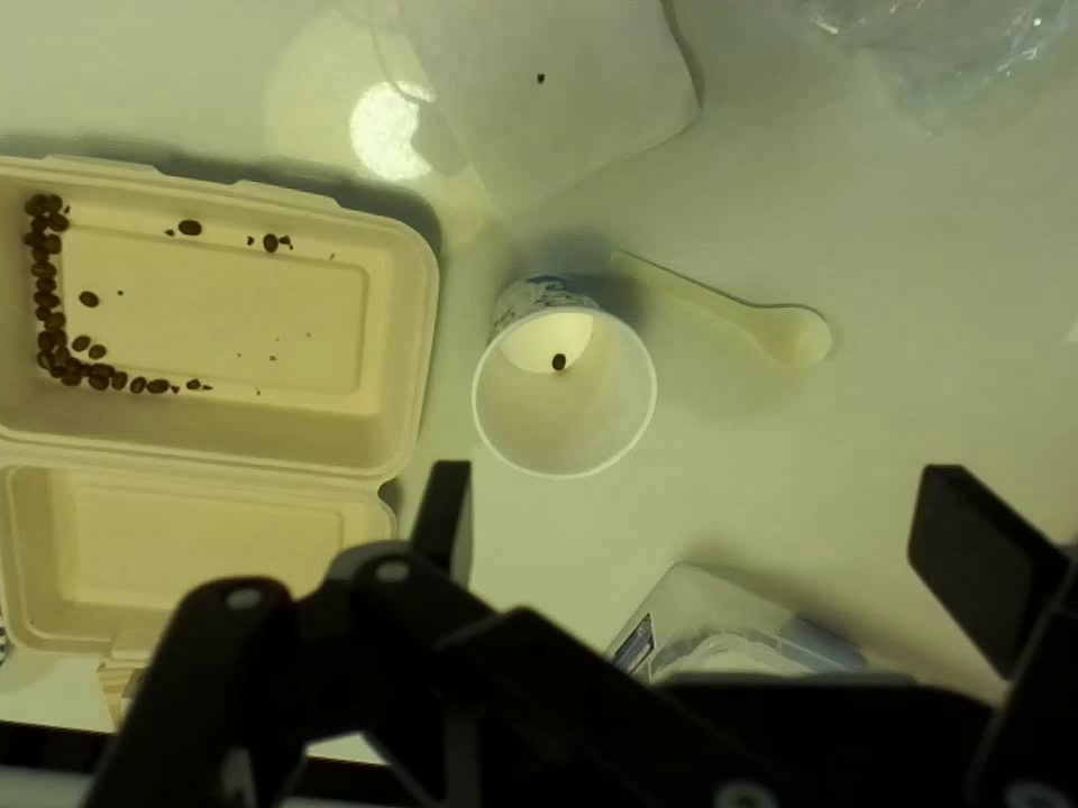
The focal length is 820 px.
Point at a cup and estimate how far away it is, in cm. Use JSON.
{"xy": [586, 420], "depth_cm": 44.1}
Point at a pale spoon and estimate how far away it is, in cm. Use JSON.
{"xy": [788, 332], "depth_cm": 50.0}
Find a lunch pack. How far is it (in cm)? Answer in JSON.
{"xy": [193, 427], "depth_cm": 47.3}
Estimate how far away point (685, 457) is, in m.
0.535
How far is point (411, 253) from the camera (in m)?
0.433
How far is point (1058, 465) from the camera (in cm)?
56.4
